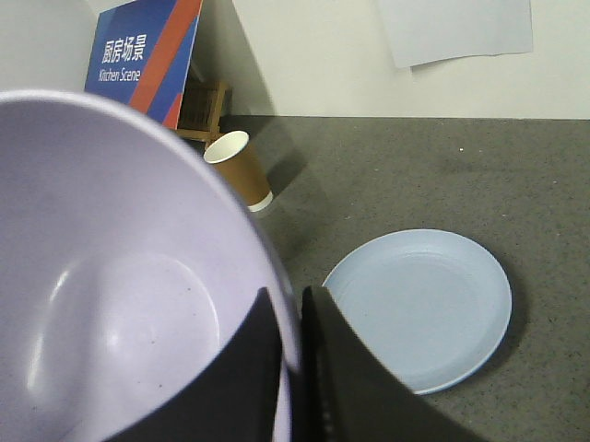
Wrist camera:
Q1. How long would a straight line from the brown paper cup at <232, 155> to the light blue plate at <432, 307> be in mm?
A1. approx. 402 millimeters

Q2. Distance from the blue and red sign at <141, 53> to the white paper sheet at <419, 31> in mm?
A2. approx. 655 millimeters

